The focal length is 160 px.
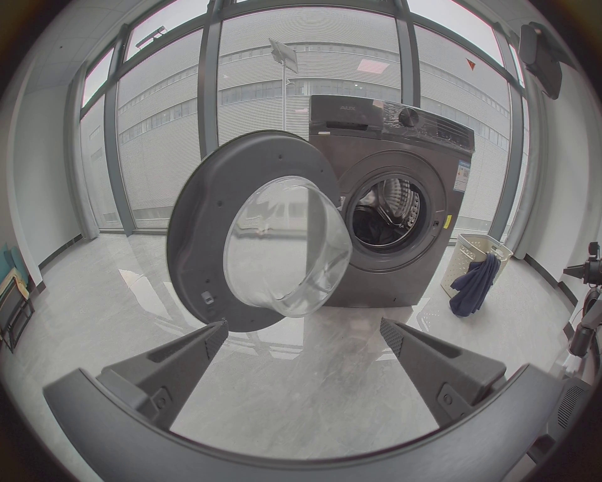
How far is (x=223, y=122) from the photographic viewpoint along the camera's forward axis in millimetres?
1044

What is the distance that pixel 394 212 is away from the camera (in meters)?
0.75

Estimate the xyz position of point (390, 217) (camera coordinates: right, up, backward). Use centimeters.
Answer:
(46.8, 12.2, -78.3)

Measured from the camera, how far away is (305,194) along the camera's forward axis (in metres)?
0.32

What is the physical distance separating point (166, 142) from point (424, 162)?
1795 mm

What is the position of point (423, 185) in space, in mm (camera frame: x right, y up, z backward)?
(411, 185, -452)

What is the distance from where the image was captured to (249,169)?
0.23m

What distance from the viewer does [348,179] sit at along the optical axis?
0.48 m

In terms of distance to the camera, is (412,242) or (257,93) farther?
(257,93)

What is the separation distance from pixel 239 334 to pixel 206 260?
0.56 m

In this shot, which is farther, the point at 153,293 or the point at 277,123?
the point at 277,123

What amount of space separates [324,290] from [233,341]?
19.19 inches

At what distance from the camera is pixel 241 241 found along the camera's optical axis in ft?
0.85

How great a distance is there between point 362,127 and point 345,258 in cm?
37.8

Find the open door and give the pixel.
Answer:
[251, 232]

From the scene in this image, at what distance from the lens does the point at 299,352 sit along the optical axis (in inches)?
22.08

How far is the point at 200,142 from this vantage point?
3.217 ft

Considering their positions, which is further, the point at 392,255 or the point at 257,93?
the point at 257,93
